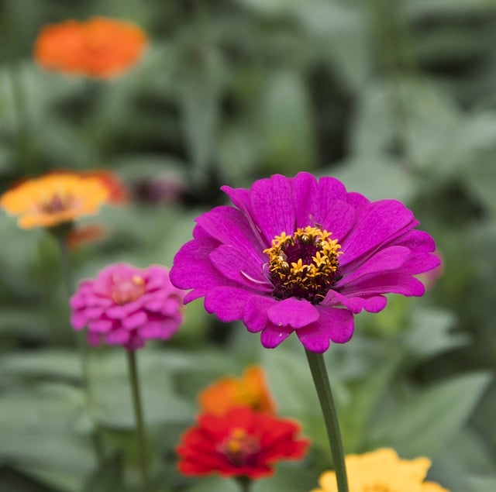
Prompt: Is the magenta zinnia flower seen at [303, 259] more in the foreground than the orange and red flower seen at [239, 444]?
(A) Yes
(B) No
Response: A

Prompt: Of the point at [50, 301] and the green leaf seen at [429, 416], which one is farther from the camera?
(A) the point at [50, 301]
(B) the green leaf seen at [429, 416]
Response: A

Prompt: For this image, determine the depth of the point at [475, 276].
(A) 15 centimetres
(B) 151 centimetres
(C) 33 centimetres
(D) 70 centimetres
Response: D

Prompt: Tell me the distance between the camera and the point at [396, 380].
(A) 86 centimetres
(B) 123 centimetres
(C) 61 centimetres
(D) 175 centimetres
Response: C

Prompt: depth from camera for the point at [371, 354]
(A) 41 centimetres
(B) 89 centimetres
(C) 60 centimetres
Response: C

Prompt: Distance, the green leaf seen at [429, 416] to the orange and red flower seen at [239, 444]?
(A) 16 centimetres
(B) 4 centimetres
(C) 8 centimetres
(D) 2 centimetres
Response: C

